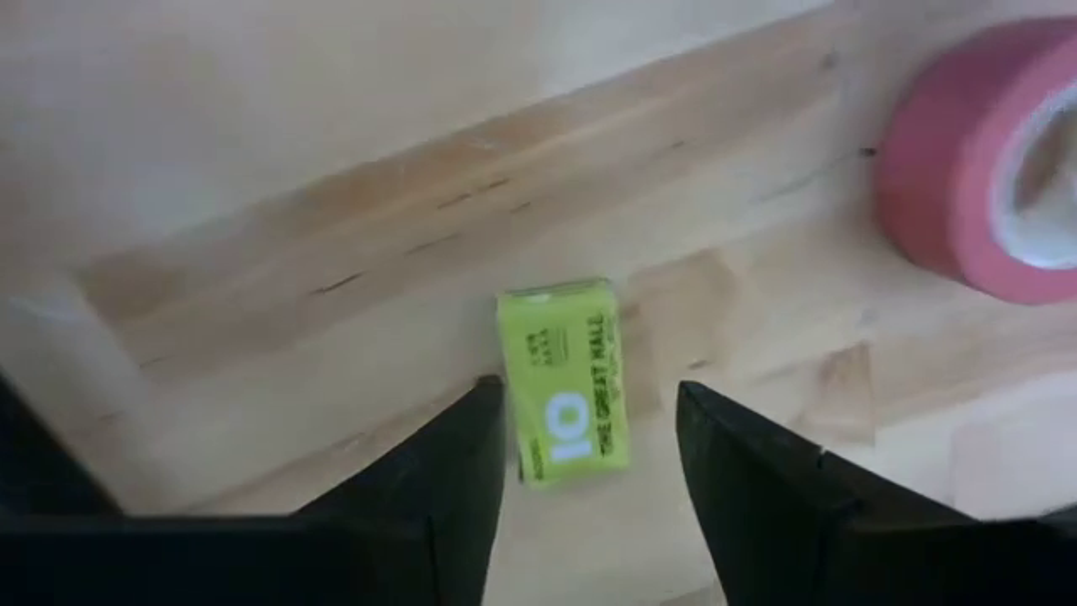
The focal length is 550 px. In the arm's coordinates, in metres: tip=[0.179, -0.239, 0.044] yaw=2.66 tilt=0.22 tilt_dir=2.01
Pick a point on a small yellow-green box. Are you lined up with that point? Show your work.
Small yellow-green box: pixel (556, 318)
Going straight down, the gripper lands at: (565, 335)
Gap right in the picture ≈ -0.002 m
Gap up in the picture ≈ 0.004 m
Picture right, in the arm's axes = (cos(yaw), sin(yaw)) = (cos(2.66), sin(2.66)) = (-0.886, 0.463)
Picture up, in the arm's axes = (-sin(yaw), cos(yaw)) = (-0.463, -0.886)
Move = gap right × picture right + gap up × picture up = -0.002 × (-0.886, 0.463) + 0.004 × (-0.463, -0.886) = (0.000, -0.004) m
Target = tip + move = (0.179, -0.239) + (0.000, -0.004) = (0.179, -0.243) m
Distance to move = √(0.000² + (-0.004)²) = 0.004 m
Lined up (within 0.02 m)? 0.004 < 0.02, so yes
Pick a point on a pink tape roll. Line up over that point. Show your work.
Pink tape roll: pixel (981, 103)
Going straight down, the gripper lands at: (565, 335)
Gap right in the picture ≈ 0.091 m
Gap up in the picture ≈ 0.052 m
Picture right, in the arm's axes = (cos(yaw), sin(yaw)) = (cos(2.66), sin(2.66)) = (-0.886, 0.463)
Picture up, in the arm's axes = (-sin(yaw), cos(yaw)) = (-0.463, -0.886)
Move = gap right × picture right + gap up × picture up = 0.091 × (-0.886, 0.463) + 0.052 × (-0.463, -0.886) = (-0.105, -0.004) m
Target = tip + move = (0.179, -0.239) + (-0.105, -0.004) = (0.074, -0.243) m
Distance to move = √((-0.105)² + (-0.004)²) = 0.105 m
Lined up to begin with (within 0.02 m)? 0.105 ≥ 0.02, so no
